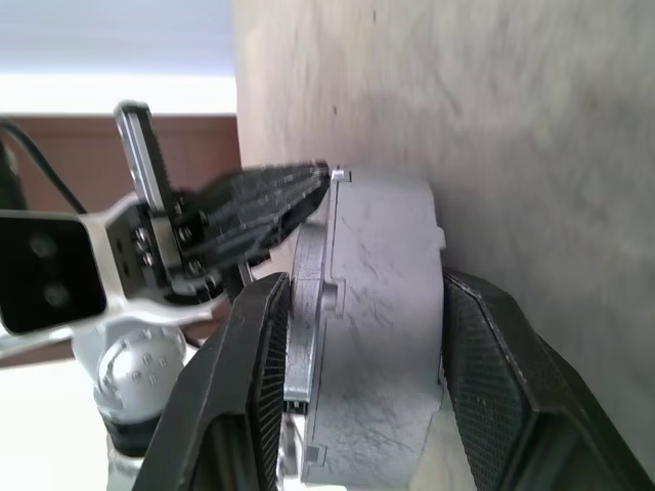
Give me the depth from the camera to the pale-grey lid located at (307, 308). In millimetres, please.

95 millimeters

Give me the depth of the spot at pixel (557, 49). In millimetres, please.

79 millimeters

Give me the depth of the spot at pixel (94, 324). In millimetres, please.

167 millimeters

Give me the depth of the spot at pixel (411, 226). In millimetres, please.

97 millimeters

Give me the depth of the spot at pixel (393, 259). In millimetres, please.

91 millimeters

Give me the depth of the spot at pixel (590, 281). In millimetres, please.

75 millimeters

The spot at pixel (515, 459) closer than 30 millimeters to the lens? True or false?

false

